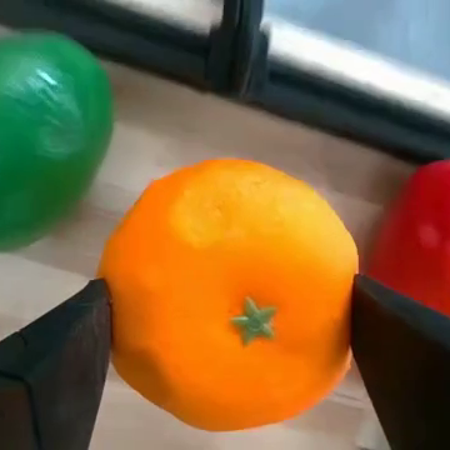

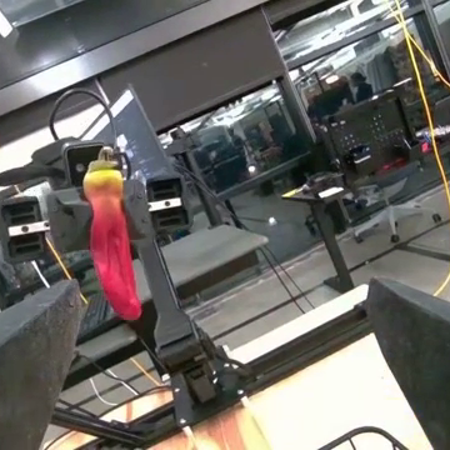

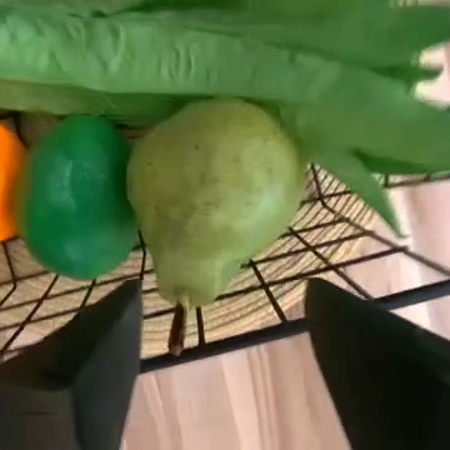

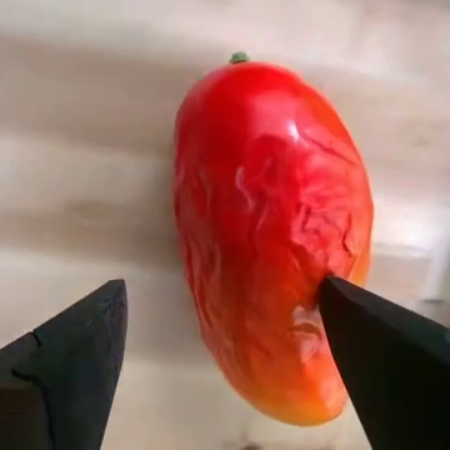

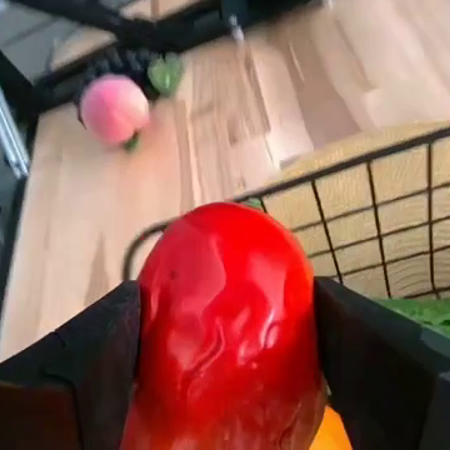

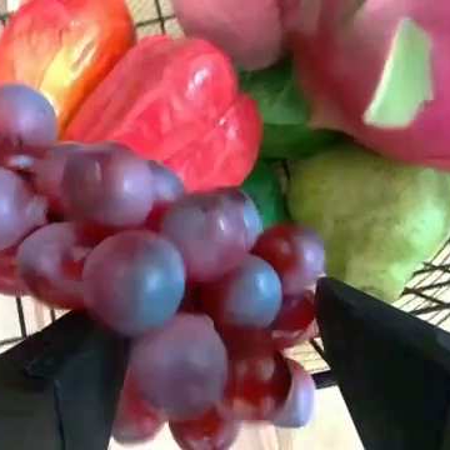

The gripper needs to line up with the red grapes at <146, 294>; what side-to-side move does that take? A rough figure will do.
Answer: Left 19 millimeters
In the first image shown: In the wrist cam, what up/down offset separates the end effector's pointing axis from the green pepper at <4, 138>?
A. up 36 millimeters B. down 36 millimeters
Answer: A. up 36 millimeters
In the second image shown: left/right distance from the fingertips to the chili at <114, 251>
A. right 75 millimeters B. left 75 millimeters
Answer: B. left 75 millimeters
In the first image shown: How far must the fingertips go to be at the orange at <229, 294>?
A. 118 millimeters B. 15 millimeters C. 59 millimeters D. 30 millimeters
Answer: B. 15 millimeters
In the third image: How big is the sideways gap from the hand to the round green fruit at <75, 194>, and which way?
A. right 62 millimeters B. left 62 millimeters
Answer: B. left 62 millimeters
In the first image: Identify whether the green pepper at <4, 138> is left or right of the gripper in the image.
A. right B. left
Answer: B. left
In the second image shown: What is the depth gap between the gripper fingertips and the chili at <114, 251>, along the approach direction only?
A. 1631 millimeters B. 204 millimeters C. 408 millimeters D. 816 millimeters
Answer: B. 204 millimeters
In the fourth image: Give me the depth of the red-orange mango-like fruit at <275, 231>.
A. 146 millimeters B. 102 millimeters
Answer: B. 102 millimeters
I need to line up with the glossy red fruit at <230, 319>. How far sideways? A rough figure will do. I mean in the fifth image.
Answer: Left 2 millimeters
